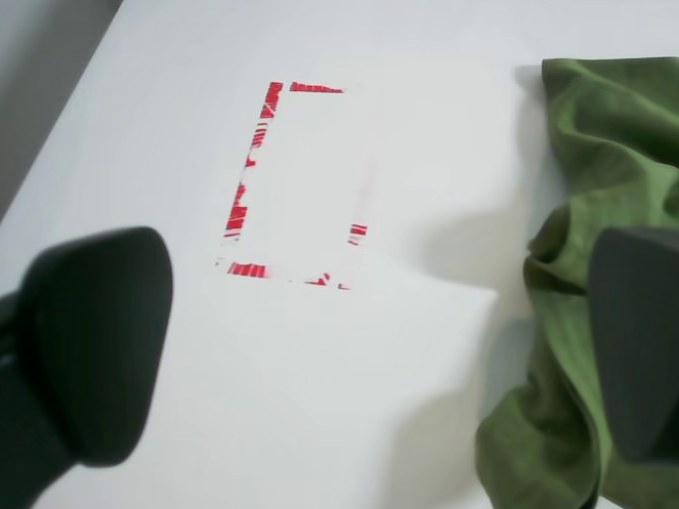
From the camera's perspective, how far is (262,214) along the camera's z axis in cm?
34.4

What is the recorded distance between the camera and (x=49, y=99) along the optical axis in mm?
671

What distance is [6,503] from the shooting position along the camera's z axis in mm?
71

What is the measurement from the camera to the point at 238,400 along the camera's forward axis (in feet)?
0.93

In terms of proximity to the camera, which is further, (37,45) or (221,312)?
(37,45)

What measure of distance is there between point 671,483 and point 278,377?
19.3 centimetres

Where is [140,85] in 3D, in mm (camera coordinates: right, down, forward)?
(-138, -118, 418)

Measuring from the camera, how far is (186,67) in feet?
1.39

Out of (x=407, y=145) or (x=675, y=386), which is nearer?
(x=675, y=386)

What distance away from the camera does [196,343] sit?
11.91 inches

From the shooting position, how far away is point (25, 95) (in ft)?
2.09

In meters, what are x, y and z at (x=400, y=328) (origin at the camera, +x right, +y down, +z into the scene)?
(0.033, 0.039, 0.292)

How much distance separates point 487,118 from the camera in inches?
14.40

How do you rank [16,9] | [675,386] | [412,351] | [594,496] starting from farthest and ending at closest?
[16,9], [412,351], [594,496], [675,386]

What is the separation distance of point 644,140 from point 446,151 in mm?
122

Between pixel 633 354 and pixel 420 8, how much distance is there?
408 mm

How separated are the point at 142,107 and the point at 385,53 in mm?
173

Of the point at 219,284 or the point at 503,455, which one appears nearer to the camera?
the point at 503,455

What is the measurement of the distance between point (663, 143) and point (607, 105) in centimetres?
4.1

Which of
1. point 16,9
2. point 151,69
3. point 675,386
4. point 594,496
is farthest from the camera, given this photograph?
point 16,9

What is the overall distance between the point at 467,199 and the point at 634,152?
9.7cm

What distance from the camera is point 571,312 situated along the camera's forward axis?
262mm

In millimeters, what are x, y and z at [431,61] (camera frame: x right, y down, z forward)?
(66, -136, 401)
